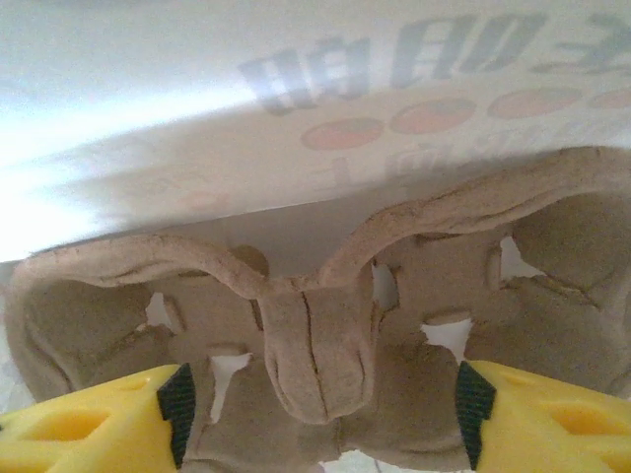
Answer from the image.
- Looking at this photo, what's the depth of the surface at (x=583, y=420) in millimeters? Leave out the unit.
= 70
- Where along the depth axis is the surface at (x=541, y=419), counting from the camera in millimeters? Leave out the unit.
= 63
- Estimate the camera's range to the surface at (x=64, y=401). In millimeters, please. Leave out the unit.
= 72
